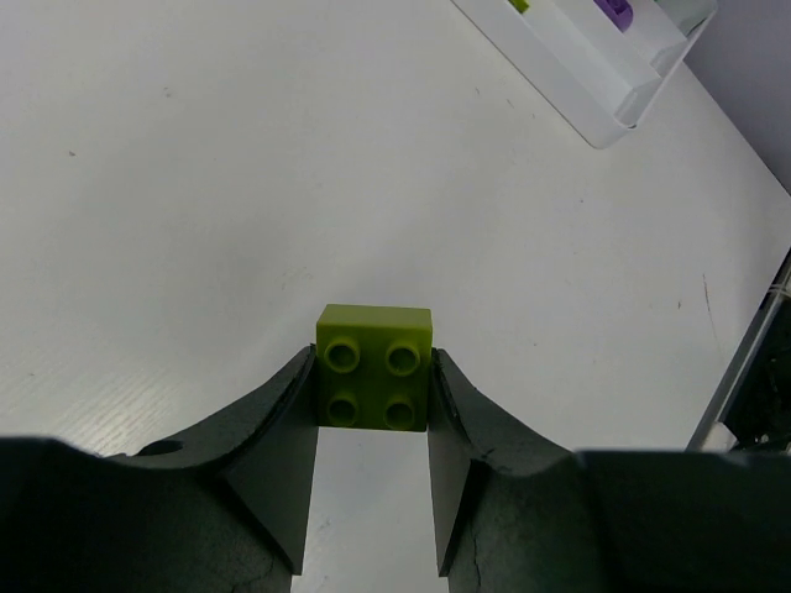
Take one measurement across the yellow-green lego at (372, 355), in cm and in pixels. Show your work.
Physical span ≈ 3.5 cm
Opposite edges: (368, 429), (376, 307)
Span in the image = √((376 - 368)² + (429 - 307)²) = 122 px
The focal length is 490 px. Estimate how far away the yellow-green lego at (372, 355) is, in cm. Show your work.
Depth = focal length × physical span / span in the image = 490 × 3.5 / 122 = 14.1 cm
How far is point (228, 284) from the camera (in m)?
0.352
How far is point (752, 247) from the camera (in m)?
0.573
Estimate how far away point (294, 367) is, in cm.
12.3
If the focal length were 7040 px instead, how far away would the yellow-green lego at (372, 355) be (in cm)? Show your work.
Depth = focal length × physical span / span in the image = 7040 × 3.5 / 122 = 202.0 cm
